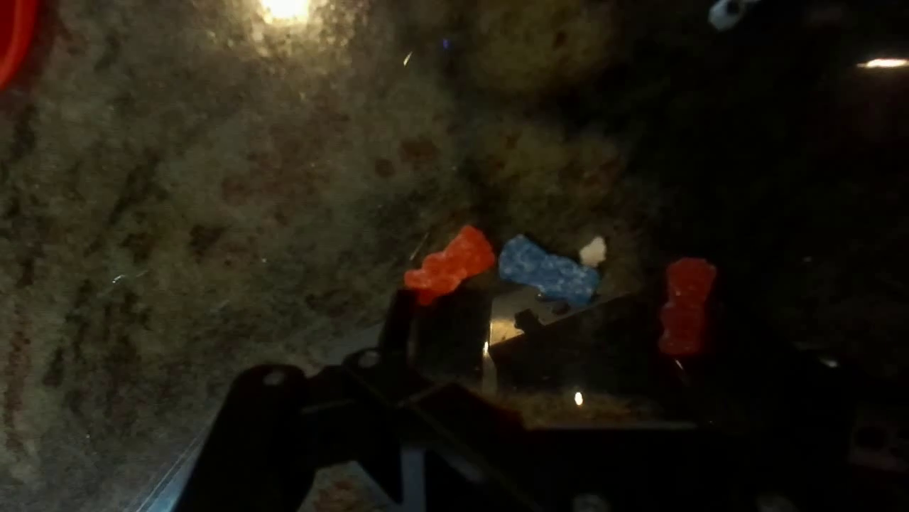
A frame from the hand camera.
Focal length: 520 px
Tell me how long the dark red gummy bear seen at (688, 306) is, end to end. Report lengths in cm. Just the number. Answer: 3.2
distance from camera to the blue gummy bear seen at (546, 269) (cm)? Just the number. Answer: 15.6
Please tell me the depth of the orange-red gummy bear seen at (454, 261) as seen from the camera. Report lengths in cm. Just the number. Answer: 15.4
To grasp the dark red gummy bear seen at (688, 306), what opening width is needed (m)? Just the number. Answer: 0.013
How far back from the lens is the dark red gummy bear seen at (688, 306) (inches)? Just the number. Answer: 6.0
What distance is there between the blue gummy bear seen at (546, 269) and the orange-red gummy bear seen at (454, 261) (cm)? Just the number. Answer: 2.8
